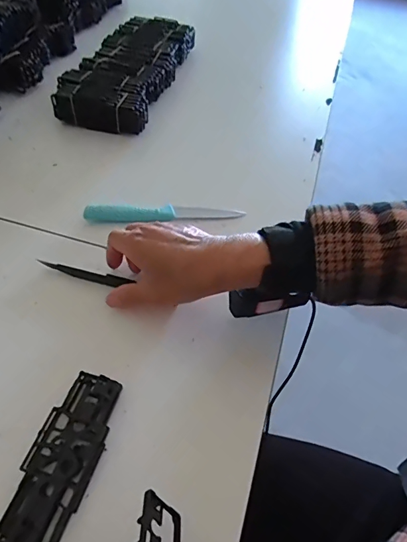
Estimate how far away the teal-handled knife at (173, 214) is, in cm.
47.5
